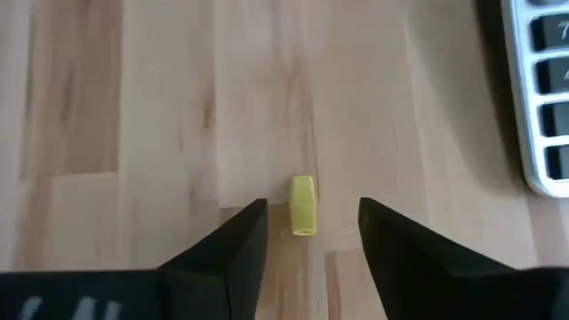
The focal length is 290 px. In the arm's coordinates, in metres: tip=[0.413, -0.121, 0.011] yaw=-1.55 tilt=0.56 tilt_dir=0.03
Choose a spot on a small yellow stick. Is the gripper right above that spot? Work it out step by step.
Small yellow stick: pixel (302, 205)
Spot straight below the gripper: (316, 210)
Gap right in the picture ≈ -0.005 m
Gap up in the picture ≈ 0.002 m
Picture right, in the arm's axes = (cos(yaw), sin(yaw)) = (cos(-1.55), sin(-1.55)) = (0.021, -1.000)
Picture up, in the arm's axes = (-sin(yaw), cos(yaw)) = (1.000, 0.021)
Move = gap right × picture right + gap up × picture up = -0.005 × (0.021, -1.000) + 0.002 × (1.000, 0.021) = (0.002, 0.005) m
Target = tip + move = (0.413, -0.121) + (0.002, 0.005) = (0.415, -0.116) m
Distance to move = √(0.002² + 0.005²) = 0.005 m
Lined up (within 0.02 m)? 0.005 < 0.02, so yes
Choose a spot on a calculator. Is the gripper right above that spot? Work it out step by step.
Calculator: pixel (543, 98)
Spot straight below the gripper: (316, 210)
Gap right in the picture ≈ 0.092 m
Gap up in the picture ≈ 0.044 m
Picture right, in the arm's axes = (cos(yaw), sin(yaw)) = (cos(-1.55), sin(-1.55)) = (0.021, -1.000)
Picture up, in the arm's axes = (-sin(yaw), cos(yaw)) = (1.000, 0.021)
Move = gap right × picture right + gap up × picture up = 0.092 × (0.021, -1.000) + 0.044 × (1.000, 0.021) = (0.046, -0.091) m
Target = tip + move = (0.413, -0.121) + (0.046, -0.091) = (0.459, -0.212) m
Distance to move = √(0.046² + (-0.091)²) = 0.102 m
Lined up (within 0.02 m)? 0.102 ≥ 0.02, so no
